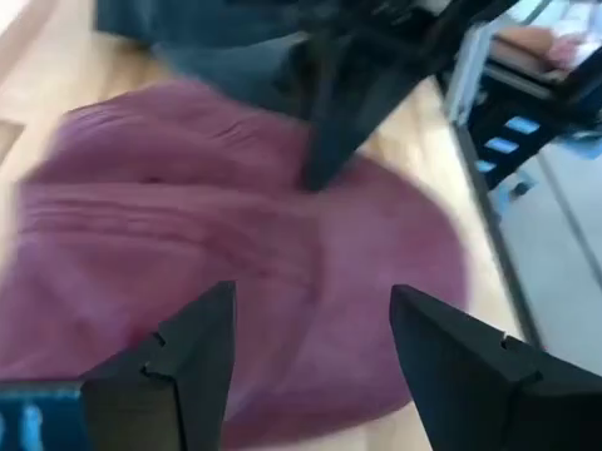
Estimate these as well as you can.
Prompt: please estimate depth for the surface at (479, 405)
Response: 2.8 inches

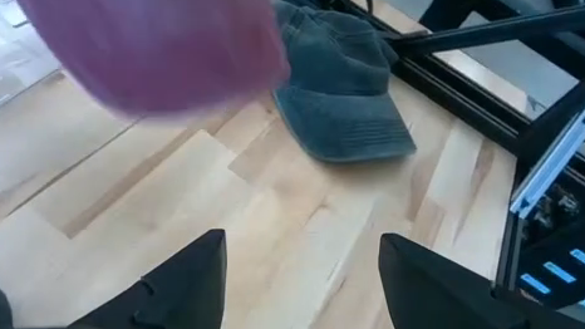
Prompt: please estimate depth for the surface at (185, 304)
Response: 2.6 inches

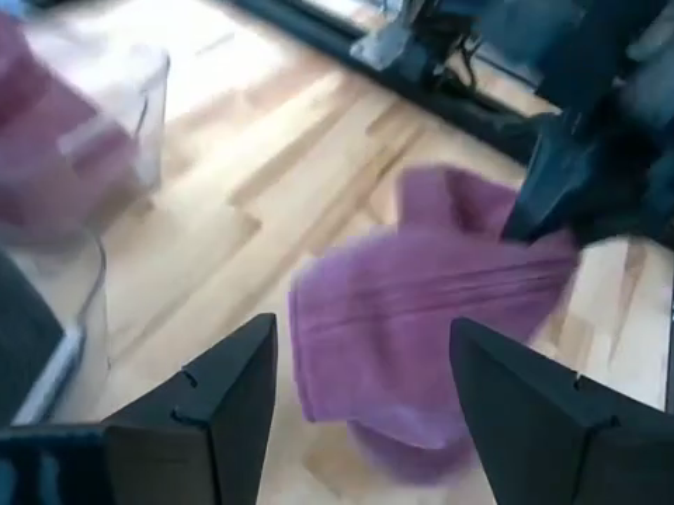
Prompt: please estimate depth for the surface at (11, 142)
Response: 11.6 inches

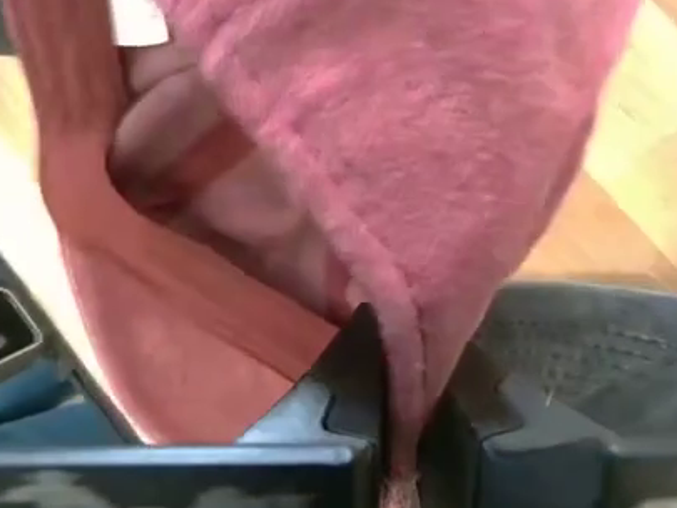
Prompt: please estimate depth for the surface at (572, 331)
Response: 6.9 inches

